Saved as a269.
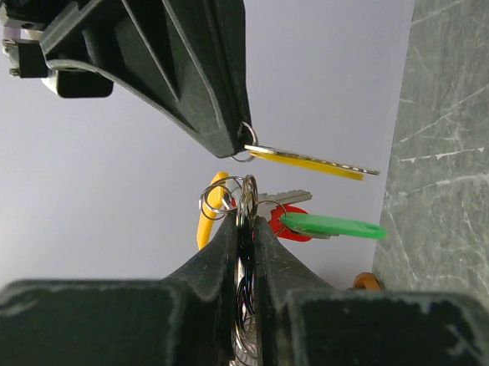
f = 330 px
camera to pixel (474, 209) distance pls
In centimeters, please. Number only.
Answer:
37.2
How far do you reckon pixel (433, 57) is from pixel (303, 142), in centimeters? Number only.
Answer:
25.9
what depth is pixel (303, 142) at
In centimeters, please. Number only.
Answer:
64.6
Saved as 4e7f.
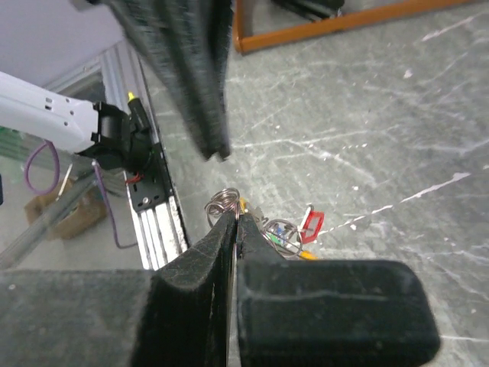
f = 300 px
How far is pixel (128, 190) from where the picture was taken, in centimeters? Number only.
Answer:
56.0
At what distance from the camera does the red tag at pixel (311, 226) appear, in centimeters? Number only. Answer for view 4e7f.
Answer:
46.4
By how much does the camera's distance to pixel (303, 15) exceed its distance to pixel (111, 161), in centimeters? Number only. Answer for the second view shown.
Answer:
7.5
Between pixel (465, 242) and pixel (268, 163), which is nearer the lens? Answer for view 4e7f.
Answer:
pixel (465, 242)
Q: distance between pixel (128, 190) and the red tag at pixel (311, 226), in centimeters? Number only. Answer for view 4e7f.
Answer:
33.9
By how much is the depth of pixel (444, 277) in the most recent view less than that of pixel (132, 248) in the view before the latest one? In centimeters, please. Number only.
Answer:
24.2
